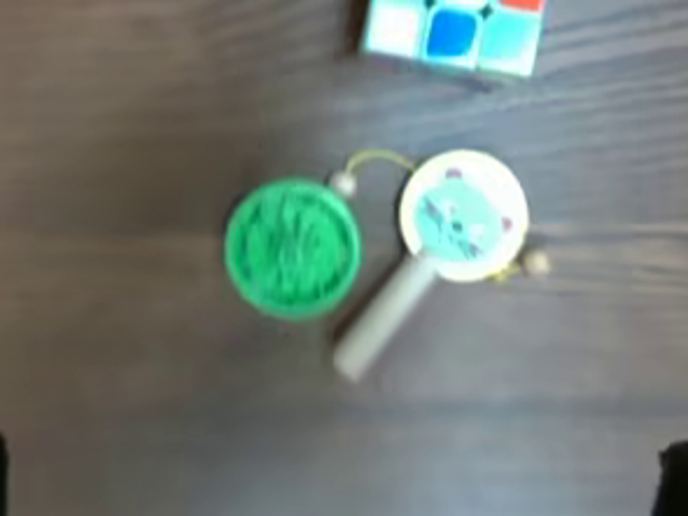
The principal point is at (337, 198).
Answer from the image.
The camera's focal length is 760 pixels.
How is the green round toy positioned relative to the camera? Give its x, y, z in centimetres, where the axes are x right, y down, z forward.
(-1.6, 1.3, 28.6)

